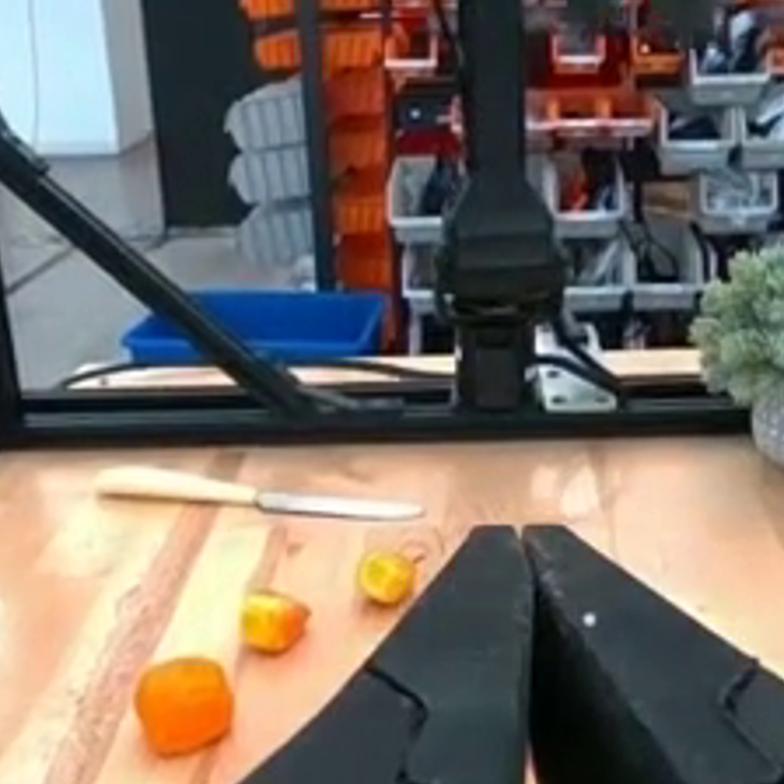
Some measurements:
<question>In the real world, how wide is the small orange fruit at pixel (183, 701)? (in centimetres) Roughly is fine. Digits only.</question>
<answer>4</answer>
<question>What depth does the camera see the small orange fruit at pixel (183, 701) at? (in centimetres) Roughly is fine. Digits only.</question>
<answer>48</answer>
